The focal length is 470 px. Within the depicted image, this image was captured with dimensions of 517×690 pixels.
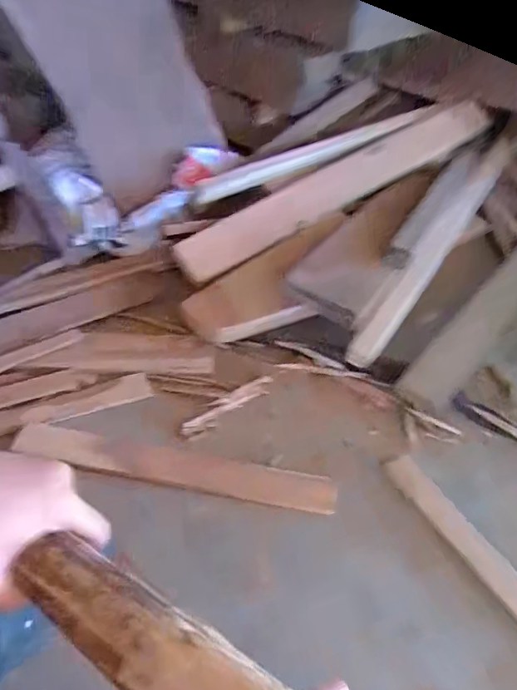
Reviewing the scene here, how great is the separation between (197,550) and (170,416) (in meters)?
0.181

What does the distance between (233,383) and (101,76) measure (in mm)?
573

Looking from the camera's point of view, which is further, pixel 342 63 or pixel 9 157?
pixel 342 63

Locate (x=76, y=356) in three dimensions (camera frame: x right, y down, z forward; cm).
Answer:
(-27.3, 1.7, 71.1)

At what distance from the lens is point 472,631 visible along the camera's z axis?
507mm

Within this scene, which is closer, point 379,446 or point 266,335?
point 379,446

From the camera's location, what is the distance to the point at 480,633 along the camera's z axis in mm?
505

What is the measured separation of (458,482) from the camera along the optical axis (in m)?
0.609

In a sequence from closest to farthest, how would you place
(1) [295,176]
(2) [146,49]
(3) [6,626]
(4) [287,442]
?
(3) [6,626]
(4) [287,442]
(2) [146,49]
(1) [295,176]

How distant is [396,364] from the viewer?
69.6 centimetres

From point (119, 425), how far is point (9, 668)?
0.934 feet

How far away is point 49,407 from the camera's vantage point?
2.159 ft

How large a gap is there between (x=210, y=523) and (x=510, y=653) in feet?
1.136

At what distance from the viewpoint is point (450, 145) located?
3.081 feet

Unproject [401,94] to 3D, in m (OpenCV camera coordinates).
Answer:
(0.293, -0.514, 0.971)

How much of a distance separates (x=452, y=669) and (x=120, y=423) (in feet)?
1.583

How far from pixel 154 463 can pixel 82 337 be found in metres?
0.245

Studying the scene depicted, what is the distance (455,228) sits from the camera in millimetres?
857

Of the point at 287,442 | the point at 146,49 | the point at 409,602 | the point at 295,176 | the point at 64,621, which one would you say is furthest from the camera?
the point at 295,176

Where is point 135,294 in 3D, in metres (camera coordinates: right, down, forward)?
(-0.203, -0.083, 0.785)

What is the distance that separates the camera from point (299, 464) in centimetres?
62.1

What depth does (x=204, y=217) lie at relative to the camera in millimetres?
827
